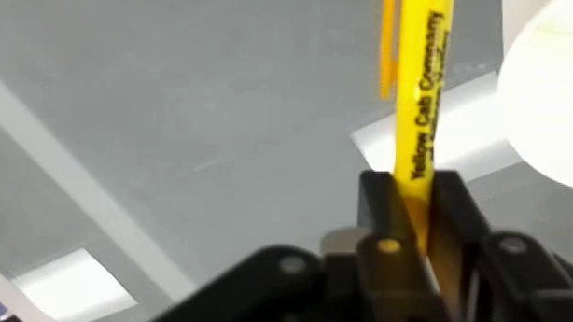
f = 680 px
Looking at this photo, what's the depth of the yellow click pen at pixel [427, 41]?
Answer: 14.7 centimetres
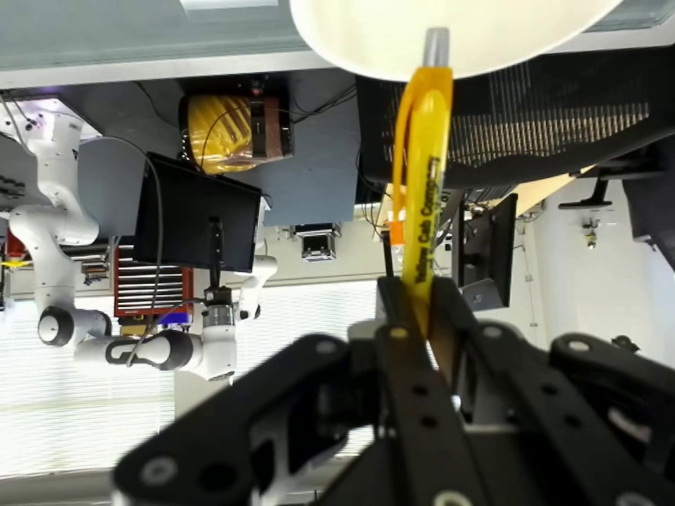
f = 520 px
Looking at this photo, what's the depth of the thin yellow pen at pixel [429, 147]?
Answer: 14.6 centimetres
